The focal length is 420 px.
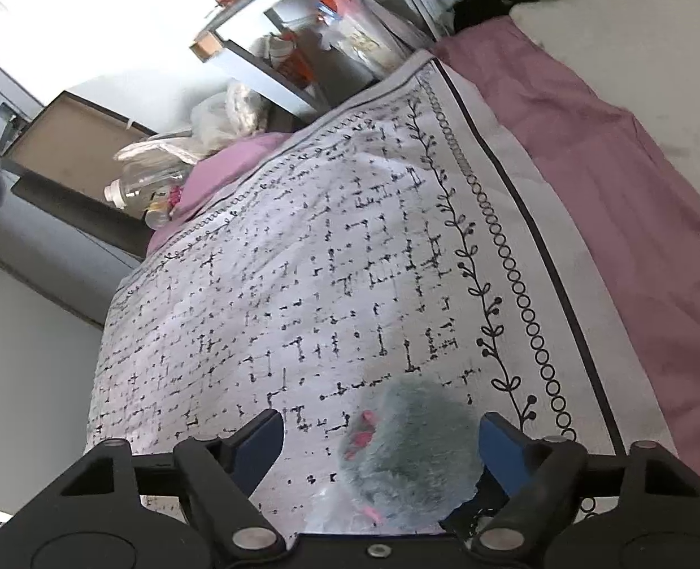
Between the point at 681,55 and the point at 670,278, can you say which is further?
the point at 681,55

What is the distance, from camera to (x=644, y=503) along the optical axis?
52 millimetres

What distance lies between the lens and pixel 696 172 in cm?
23.6

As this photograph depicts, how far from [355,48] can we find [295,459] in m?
0.799

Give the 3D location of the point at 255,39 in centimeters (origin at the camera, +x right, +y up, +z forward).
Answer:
(-23.1, 58.3, 86.5)

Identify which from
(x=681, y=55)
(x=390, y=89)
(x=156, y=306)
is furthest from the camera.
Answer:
(x=156, y=306)

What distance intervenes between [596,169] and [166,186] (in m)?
0.877

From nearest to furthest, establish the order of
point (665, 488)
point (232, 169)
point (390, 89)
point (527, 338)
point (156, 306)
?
point (665, 488) < point (527, 338) < point (390, 89) < point (156, 306) < point (232, 169)

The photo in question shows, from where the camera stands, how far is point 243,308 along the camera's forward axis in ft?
1.520

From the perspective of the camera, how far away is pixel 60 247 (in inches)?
50.35

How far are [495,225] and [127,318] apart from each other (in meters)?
0.619

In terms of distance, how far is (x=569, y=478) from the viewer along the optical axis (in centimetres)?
6.7

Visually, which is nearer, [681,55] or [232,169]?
[681,55]

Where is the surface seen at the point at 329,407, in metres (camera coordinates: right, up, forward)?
(-0.016, -0.095, 0.317)

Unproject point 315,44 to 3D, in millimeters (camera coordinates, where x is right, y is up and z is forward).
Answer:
(-83, 527, 819)

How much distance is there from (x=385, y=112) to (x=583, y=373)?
1.278 feet

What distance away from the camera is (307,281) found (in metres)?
0.406

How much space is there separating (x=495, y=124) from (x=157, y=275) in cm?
54.9

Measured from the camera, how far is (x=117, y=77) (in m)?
0.895

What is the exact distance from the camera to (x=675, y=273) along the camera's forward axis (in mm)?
200

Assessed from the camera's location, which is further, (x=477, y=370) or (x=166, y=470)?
(x=477, y=370)

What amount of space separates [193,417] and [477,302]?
31.8cm

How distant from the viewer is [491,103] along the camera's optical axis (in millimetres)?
405
